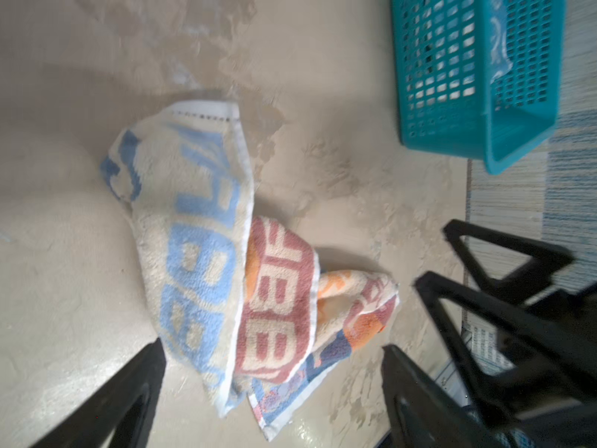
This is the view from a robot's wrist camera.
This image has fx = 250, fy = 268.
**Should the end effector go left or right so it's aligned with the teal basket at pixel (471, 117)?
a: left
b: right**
b

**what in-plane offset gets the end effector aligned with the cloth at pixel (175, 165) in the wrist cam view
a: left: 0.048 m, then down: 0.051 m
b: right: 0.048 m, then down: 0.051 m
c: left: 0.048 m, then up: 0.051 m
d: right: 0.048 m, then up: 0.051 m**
c

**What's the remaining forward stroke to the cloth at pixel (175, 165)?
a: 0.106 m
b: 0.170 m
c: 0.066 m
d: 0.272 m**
c

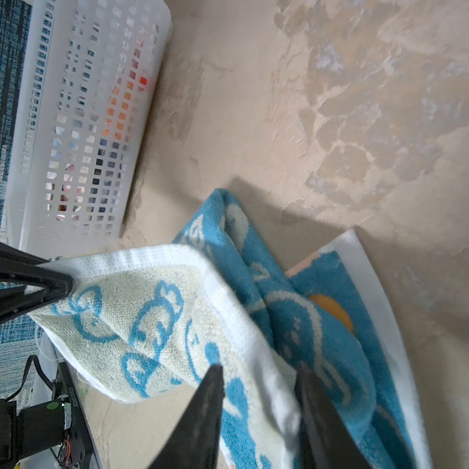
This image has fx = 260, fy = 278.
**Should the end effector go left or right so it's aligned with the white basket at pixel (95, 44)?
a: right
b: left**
b

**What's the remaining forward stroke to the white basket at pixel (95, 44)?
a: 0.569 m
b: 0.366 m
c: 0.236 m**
c

